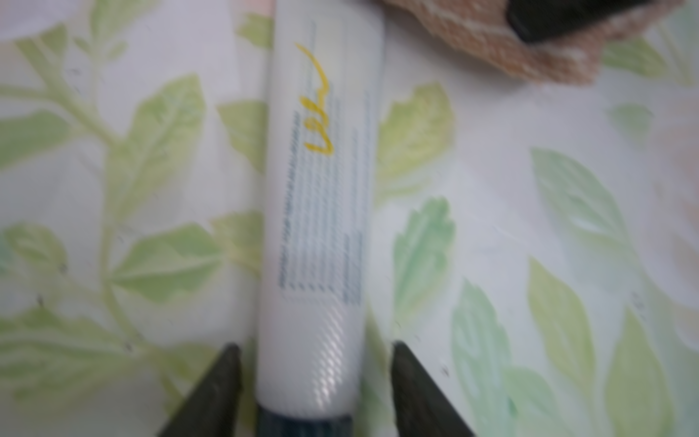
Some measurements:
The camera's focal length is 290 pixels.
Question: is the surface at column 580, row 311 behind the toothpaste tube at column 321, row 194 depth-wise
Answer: Yep

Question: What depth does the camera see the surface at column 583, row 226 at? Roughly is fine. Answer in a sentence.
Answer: It's roughly 129 mm from the lens.

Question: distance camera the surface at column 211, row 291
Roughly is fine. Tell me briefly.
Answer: 97 mm or so.

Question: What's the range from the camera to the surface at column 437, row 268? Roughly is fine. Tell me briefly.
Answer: Roughly 114 mm.

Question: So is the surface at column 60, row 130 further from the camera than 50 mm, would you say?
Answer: Yep

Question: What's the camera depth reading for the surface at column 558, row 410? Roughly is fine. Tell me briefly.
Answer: Depth: 115 mm.

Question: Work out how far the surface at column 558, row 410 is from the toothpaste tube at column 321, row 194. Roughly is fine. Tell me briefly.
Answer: About 110 mm apart.

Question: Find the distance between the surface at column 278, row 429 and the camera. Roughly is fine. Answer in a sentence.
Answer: It's roughly 79 mm from the lens.

